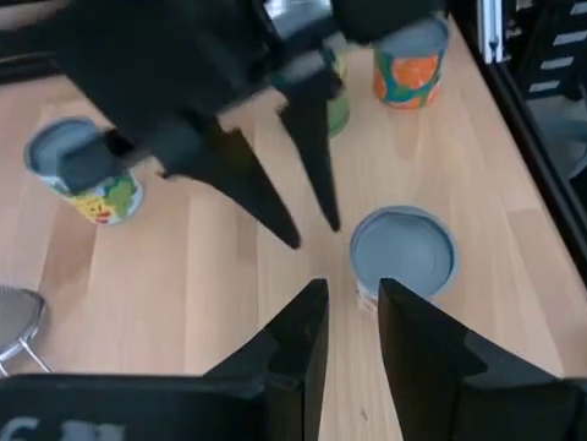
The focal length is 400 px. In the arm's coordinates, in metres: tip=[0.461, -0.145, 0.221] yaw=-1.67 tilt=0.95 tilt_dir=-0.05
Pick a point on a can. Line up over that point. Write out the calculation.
Can: at (410, 53)
Going straight down, the gripper lands at: (349, 406)
Gap right in the image ≈ 0.061 m
Gap up in the image ≈ 0.247 m
Image right, in the arm's axes = (cos(yaw), sin(yaw)) = (cos(-1.67), sin(-1.67)) = (-0.099, -0.995)
Image up, in the arm's axes = (-sin(yaw), cos(yaw)) = (0.995, -0.099)
Move = gap right × image right + gap up × image up = 0.061 × (-0.099, -0.995) + 0.247 × (0.995, -0.099) = (0.240, -0.085) m
Goal = tip + move = (0.461, -0.145) + (0.240, -0.085) = (0.701, -0.230) m
Distance to move = √(0.240² + (-0.085)²) = 0.255 m
Lined up before moving (within 0.02 m)? 0.255 ≥ 0.02, so no
